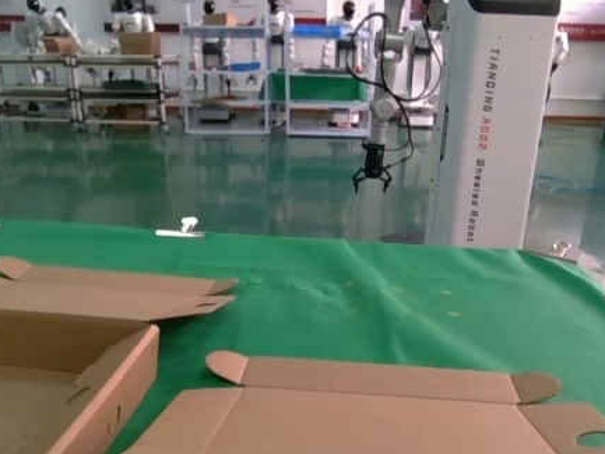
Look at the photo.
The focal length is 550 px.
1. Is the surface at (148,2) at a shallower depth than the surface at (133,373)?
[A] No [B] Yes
A
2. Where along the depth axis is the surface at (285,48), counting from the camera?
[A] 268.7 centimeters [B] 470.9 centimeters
B
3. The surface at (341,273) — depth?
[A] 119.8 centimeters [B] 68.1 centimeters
B
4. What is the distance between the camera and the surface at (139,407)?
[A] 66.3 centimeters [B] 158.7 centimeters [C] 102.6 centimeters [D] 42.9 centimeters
D
